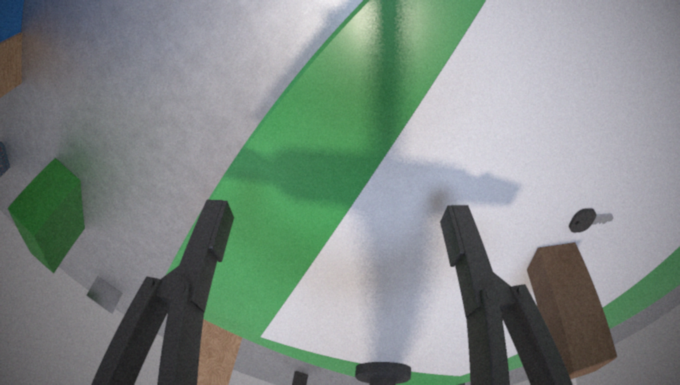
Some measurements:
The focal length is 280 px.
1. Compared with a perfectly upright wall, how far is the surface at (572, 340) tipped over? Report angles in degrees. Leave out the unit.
0
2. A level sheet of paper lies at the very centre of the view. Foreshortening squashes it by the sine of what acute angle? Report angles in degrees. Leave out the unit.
49
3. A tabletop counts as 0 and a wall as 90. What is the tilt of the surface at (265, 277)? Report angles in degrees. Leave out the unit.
0
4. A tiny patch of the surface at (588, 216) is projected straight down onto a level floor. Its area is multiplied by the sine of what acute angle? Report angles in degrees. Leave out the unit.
90
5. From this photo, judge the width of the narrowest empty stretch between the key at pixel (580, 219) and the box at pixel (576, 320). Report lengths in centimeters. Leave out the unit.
1.4
